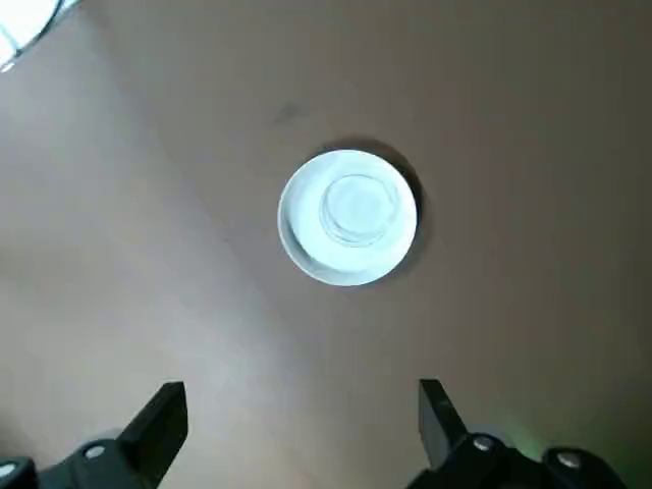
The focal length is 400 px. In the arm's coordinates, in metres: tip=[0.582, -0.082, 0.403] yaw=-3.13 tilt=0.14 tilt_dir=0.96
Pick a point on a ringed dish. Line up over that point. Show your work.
Ringed dish: at (348, 216)
Where the gripper would land: (345, 221)
Gap right in the picture ≈ 0.006 m
Gap up in the picture ≈ 0.006 m
Picture right, in the arm's axes = (cos(yaw), sin(yaw)) = (cos(-3.13), sin(-3.13)) = (-1.000, -0.012)
Picture up, in the arm's axes = (-sin(yaw), cos(yaw)) = (0.012, -1.000)
Move = gap right · picture right + gap up · picture up = 0.006 · (-1.000, -0.012) + 0.006 · (0.012, -1.000) = (-0.006, -0.006) m
Goal = tip + move = (0.582, -0.082) + (-0.006, -0.006) = (0.576, -0.088) m
Distance to move = √((-0.006)² + (-0.006)²) = 0.008 m
Already lined up (within 0.02 m)? 0.008 < 0.02, so yes
